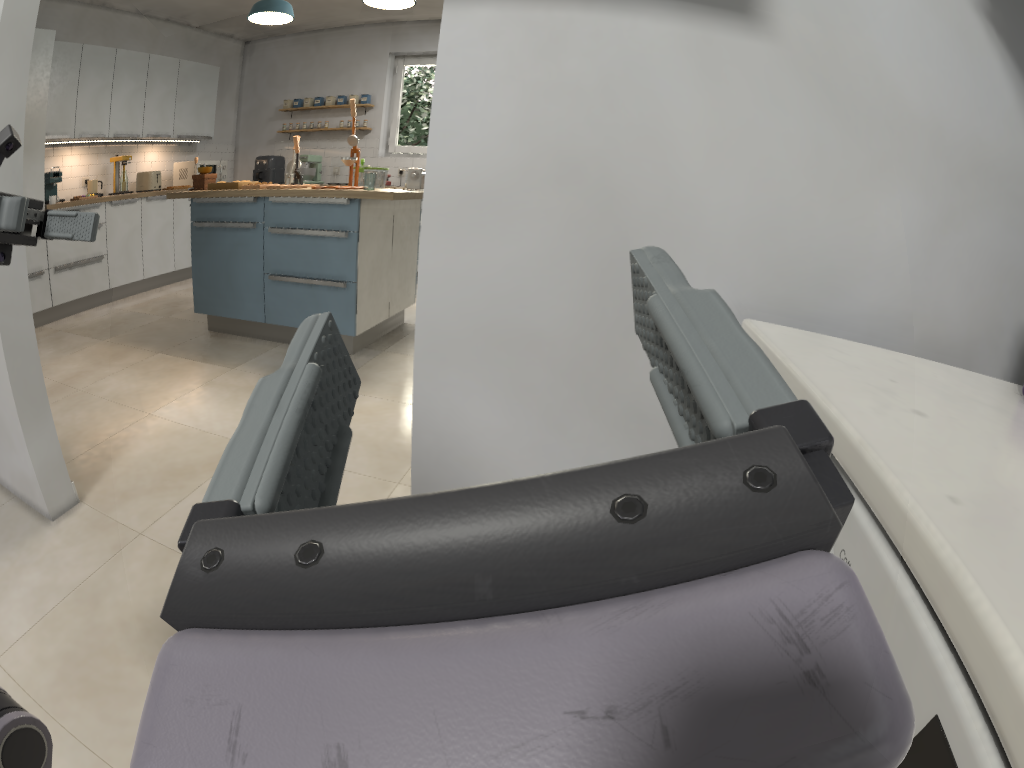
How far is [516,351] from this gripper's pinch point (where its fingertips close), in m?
0.47

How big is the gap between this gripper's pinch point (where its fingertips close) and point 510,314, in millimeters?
455

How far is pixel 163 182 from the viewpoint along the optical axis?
4112 mm

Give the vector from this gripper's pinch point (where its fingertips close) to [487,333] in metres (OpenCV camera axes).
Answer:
(-0.022, -0.041, 0.464)

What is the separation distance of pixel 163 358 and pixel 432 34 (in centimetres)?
399.7

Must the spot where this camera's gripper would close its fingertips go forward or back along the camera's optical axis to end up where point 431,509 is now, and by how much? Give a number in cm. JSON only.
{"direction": "back", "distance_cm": 8.5}

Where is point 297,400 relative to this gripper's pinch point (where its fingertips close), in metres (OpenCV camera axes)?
(-0.042, 0.023, -0.039)

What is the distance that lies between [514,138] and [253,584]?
1.834 ft

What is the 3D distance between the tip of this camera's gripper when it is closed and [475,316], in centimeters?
46.5

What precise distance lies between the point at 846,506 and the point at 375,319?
2896 mm

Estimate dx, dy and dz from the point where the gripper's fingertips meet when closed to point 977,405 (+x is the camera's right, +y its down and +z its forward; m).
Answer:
(0.402, 0.038, 0.156)

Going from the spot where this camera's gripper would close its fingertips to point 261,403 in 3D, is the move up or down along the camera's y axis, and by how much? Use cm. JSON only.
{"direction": "down", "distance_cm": 2.4}

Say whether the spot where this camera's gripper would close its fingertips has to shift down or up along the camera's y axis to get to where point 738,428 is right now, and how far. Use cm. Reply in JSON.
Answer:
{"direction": "down", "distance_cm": 2.7}

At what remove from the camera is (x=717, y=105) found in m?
0.47

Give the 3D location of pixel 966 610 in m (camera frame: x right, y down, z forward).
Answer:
(0.153, 0.076, 0.113)

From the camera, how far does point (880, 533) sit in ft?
0.61

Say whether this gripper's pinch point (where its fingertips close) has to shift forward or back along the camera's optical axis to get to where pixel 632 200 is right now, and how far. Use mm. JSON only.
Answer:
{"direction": "forward", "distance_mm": 377}

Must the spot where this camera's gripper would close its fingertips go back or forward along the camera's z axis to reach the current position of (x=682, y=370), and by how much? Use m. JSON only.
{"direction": "back", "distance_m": 0.053}

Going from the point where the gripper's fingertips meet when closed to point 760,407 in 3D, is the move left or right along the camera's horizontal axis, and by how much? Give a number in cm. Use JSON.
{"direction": "right", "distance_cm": 5.1}

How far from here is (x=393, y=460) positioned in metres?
1.76
